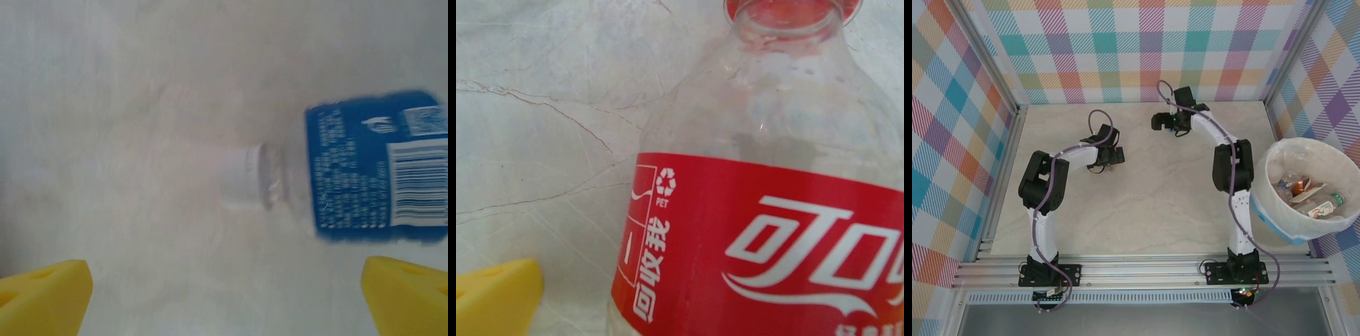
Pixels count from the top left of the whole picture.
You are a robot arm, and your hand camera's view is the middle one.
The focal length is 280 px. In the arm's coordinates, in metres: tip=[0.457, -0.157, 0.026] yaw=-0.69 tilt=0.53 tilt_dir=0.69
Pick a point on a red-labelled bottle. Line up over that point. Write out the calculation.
Red-labelled bottle: pixel (757, 231)
Where the gripper would land: (678, 273)
Gap right in the picture ≈ 0.010 m
Gap up in the picture ≈ 0.020 m
Picture right, in the arm's axes = (cos(yaw), sin(yaw)) = (cos(-0.69), sin(-0.69)) = (0.771, -0.637)
Picture up, in the arm's axes = (-sin(yaw), cos(yaw)) = (0.637, 0.771)
Move = gap right · picture right + gap up · picture up = 0.010 · (0.771, -0.637) + 0.020 · (0.637, 0.771) = (0.020, 0.009) m
Goal = tip + move = (0.457, -0.157) + (0.020, 0.009) = (0.477, -0.148) m
Distance to move = √(0.020² + 0.009²) = 0.022 m
Lined up to begin with (within 0.02 m)? 0.022 ≥ 0.02, so no
